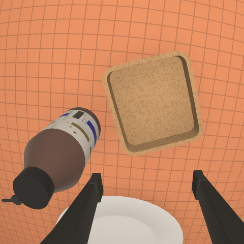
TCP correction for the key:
9.6 inches to the left, then 5.2 inches down.
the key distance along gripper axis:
4.2 inches.
